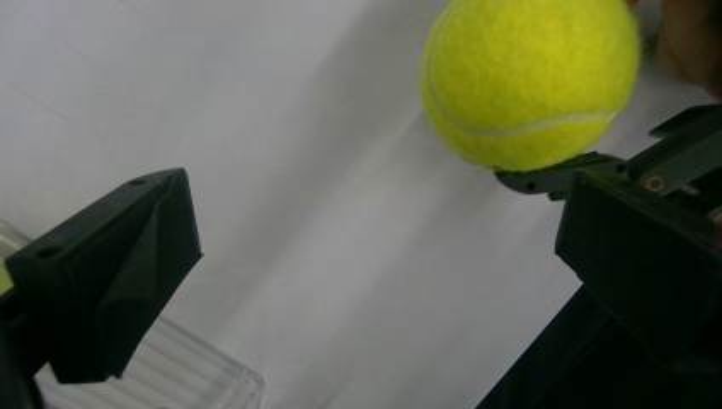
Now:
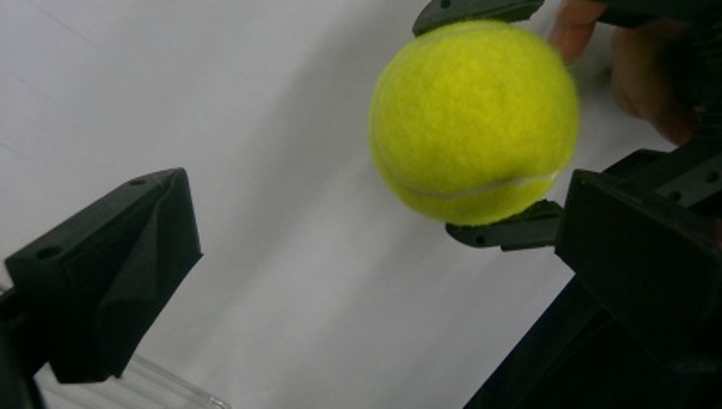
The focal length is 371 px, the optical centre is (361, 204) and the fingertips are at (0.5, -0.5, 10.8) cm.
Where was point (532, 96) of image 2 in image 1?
[596, 28]
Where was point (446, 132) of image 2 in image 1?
[509, 64]
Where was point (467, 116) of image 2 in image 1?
[531, 47]
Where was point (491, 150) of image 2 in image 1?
[554, 82]
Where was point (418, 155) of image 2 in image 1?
[478, 91]
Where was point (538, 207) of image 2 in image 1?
[590, 156]
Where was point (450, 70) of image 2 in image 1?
[514, 3]
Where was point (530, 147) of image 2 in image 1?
[593, 79]
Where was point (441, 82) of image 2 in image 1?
[505, 15]
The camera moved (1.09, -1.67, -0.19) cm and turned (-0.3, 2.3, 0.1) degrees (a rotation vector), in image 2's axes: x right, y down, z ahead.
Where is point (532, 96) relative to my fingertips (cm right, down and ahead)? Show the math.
Match in image 1: (596, 28)
Lens distortion: small
With the camera's turn undone = (596, 28) rotated by (0.3, -2.3, -0.1) degrees = (576, 29)
Shift in y = 29 - 96 = -67 px
Pixels from centre = 29 - 204 = -175 px
Depth = (focal length * move down - pixels from centre * move ahead) / shift = (371 * (-1.67) - (-175) * (-0.19)) / (-67) = (-619.57 - 33.25) / (-67) = -652.82 / (-67) = 9.7 cm
Right of the camera = (x - centre x) * depth / focal length = (532 - 361) * 9.7 / 371 = 4.5 cm
Down from the camera = (y - centre y) * depth / focal length = (96 - 204) * 9.7 / 371 = -2.8 cm
Offset = (right, down, depth) - fingertips = (4.5, -2.8, 9.7) - (0.5, -0.5, 10.8) = (4.0, -2.3, -1.1) cm
Would the fingertips close on that exact spot? no
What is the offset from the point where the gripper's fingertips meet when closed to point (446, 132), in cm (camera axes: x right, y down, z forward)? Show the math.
Match in image 1: (509, 64)
Lens distortion: small
With the camera's turn undone = (509, 64) rotated by (0.3, -2.3, -0.1) degrees = (492, 64)
Shift in y = 64 - 132 = -68 px
Pixels from centre = 64 - 204 = -140 px
Depth = (focal length * move down - pixels from centre * move ahead) / shift = (371 * (-1.67) - (-140) * (-0.19)) / (-68) = (-619.57 - 26.6) / (-68) = -646.17 / (-68) = 9.5 cm
Right of the camera = (x - centre x) * depth / focal length = (446 - 361) * 9.5 / 371 = 2.2 cm
Down from the camera = (y - centre y) * depth / focal length = (132 - 204) * 9.5 / 371 = -1.8 cm
Offset = (right, down, depth) - fingertips = (2.2, -1.8, 9.5) - (0.5, -0.5, 10.8) = (1.7, -1.3, -1.3) cm
Would the fingertips close on that exact spot? maybe
